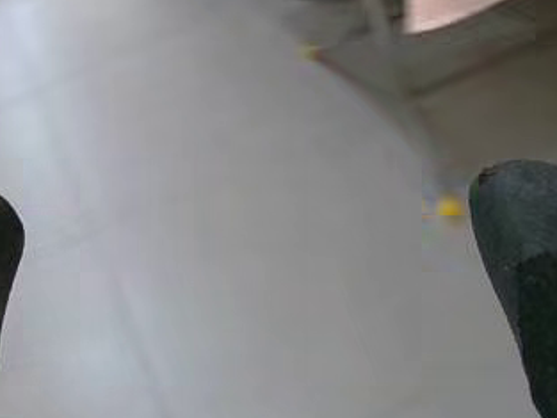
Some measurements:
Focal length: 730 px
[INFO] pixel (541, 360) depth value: 4 inches.
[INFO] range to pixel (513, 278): 4 inches.
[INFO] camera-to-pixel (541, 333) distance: 3 inches.
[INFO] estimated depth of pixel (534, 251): 3 inches.
